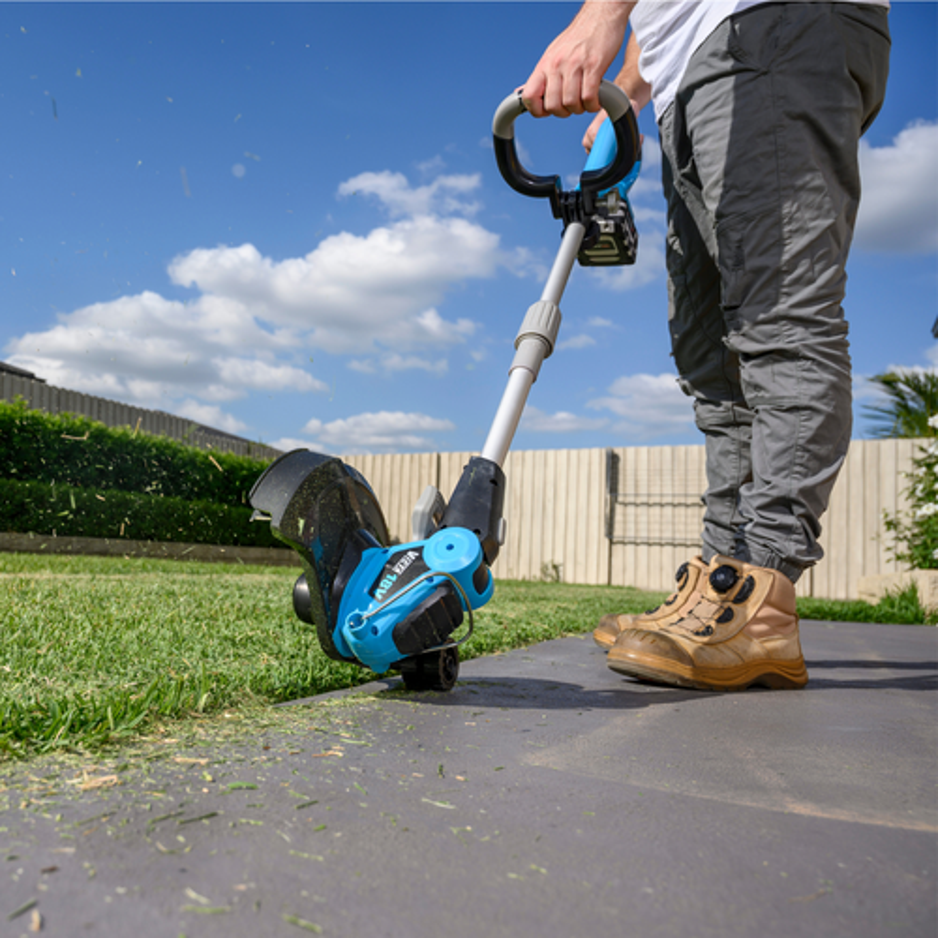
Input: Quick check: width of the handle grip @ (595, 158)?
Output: around 0.21 m
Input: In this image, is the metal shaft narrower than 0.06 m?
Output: yes
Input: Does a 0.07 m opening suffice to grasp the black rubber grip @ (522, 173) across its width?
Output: yes
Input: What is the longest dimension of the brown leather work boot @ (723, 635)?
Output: around 0.27 m
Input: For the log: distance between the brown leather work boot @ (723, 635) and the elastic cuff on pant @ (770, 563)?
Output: around 0.13 m
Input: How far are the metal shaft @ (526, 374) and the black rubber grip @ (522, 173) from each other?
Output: around 0.38 m
